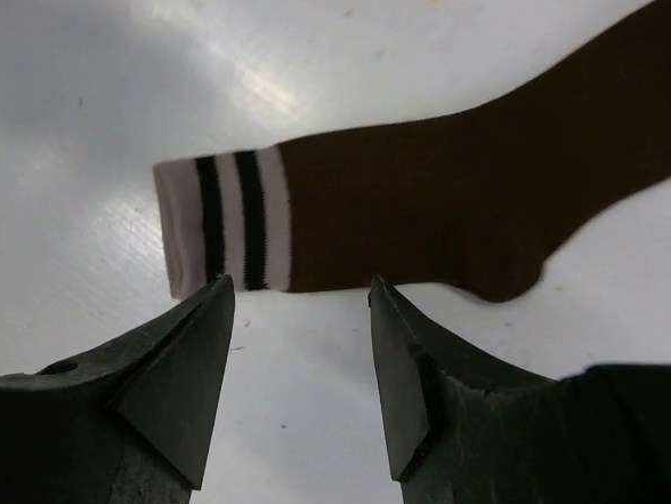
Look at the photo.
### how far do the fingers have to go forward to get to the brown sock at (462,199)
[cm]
7.7 centimeters

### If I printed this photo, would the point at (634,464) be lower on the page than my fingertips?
yes

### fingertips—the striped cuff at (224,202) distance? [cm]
10.1 centimeters

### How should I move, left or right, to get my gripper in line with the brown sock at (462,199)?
right

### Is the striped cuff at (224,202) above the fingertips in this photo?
yes

